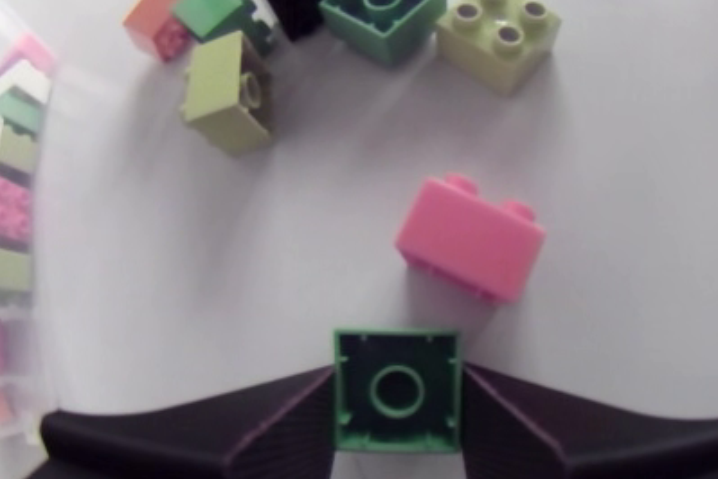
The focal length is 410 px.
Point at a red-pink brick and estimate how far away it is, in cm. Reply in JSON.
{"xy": [466, 238], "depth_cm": 9.3}
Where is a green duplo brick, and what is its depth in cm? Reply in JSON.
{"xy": [398, 389], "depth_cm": 9.9}
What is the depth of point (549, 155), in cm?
12.4
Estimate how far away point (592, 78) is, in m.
0.13
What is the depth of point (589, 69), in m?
0.13
